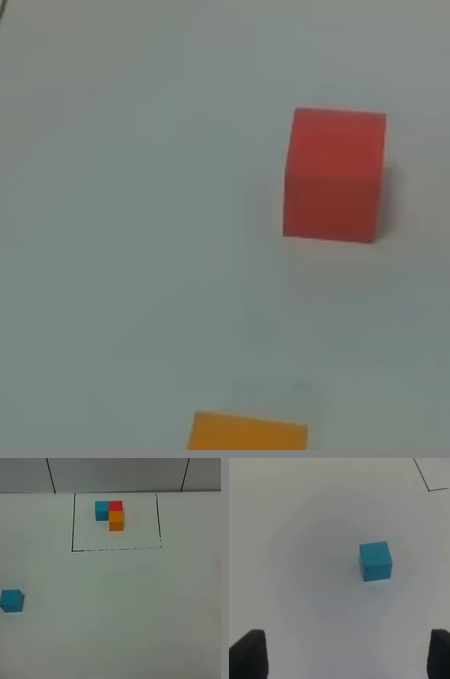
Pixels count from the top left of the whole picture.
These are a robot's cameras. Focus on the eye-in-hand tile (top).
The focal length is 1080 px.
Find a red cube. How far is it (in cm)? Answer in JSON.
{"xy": [335, 177], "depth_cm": 44.6}
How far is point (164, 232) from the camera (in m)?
0.477
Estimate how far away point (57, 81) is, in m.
0.538
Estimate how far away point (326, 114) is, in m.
0.467
